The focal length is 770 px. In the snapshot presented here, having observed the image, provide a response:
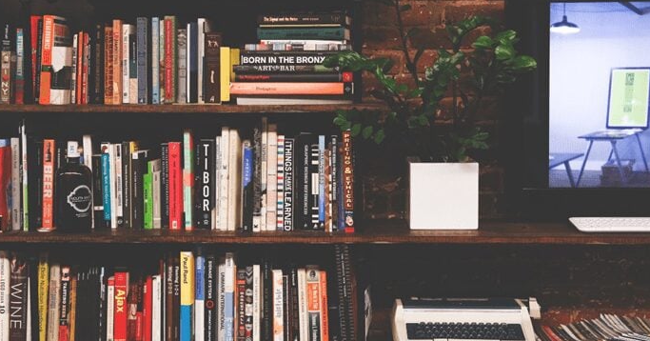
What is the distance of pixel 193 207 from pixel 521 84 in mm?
993

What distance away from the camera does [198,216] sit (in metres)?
2.17

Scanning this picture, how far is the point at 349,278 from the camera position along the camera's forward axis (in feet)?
6.78

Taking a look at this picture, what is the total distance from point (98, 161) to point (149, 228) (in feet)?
0.78

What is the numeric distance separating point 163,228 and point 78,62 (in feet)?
1.70

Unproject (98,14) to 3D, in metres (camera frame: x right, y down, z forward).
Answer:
(-0.70, -0.48, 2.41)

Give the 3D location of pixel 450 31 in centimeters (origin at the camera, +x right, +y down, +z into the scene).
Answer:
(34, -37, 208)

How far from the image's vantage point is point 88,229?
7.08ft

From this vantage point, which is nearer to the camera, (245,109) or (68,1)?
(245,109)

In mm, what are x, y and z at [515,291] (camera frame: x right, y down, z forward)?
(579, 369, 2321)

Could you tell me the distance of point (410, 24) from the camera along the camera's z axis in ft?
7.90

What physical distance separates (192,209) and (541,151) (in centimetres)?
101

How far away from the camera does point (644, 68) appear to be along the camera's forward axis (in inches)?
85.0

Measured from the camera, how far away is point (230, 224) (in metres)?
2.16

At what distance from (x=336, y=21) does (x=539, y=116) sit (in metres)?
0.64

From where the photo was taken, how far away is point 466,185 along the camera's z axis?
211 cm

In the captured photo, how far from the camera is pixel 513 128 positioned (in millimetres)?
2207

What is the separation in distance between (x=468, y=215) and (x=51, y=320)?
121 centimetres

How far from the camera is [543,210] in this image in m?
2.23
